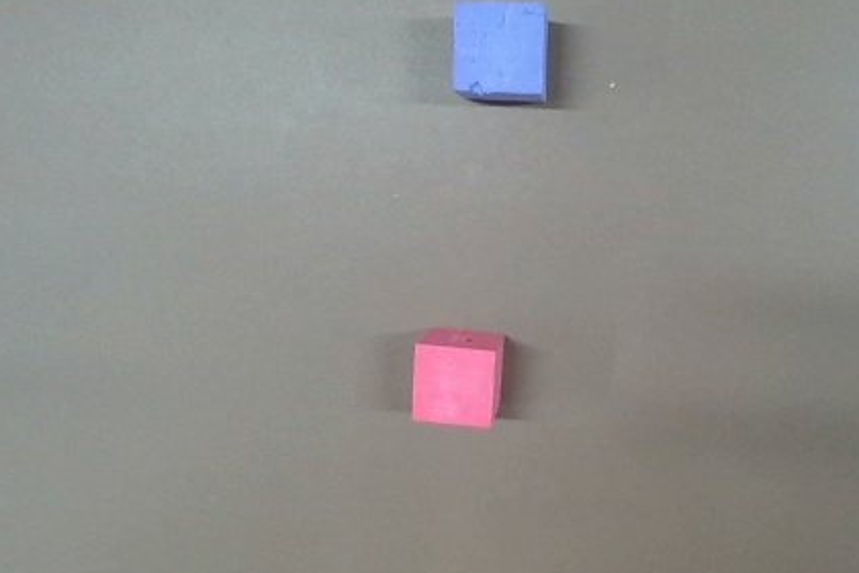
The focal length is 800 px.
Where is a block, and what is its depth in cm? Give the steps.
Location: (500, 35)
Edge pixels: (501, 1), (501, 101)
Size in the image = 101 - 1 = 100 px
Actual size ≈ 6.4 cm
Distance from the camera = focal length · actual size / size in the image = 800 · 6.4 / 100 = 51.2 cm
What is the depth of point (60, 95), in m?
0.60
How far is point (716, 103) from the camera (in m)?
0.59
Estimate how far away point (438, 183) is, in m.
0.61
